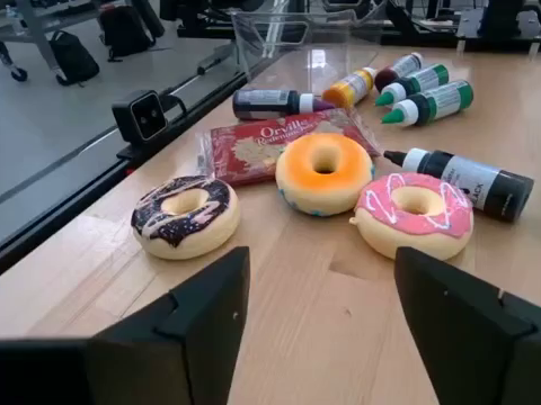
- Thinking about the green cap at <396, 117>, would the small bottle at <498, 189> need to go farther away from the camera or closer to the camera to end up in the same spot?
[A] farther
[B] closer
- [A]
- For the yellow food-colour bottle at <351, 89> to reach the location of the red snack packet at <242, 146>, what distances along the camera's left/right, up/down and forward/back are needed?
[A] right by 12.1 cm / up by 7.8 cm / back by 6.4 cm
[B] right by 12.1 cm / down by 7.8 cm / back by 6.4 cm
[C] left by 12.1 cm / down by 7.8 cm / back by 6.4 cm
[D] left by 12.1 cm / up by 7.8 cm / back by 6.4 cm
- [C]
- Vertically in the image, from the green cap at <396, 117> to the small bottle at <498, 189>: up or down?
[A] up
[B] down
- [B]
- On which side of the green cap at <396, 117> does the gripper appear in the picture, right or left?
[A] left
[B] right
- [A]
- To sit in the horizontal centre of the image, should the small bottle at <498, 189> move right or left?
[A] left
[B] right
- [A]
